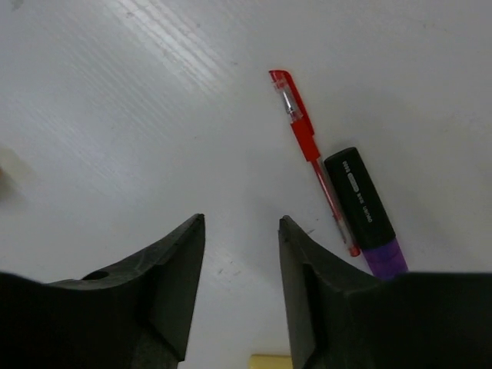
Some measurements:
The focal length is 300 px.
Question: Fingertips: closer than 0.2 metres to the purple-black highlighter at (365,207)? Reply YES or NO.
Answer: YES

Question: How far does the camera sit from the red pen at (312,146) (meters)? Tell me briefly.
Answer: Maybe 0.208 metres.

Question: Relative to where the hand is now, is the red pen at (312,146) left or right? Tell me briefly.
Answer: Right, that's it.

